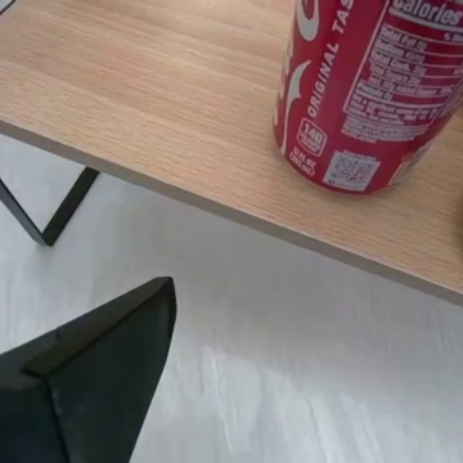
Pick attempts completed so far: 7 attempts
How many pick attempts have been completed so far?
7 attempts

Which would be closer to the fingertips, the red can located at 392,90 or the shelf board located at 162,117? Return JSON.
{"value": "red can"}

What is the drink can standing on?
A light wood-grain tabletop.

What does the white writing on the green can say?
The can is red; it includes "Original Taste".

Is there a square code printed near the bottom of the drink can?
Yes, there is a square code near its bottom.

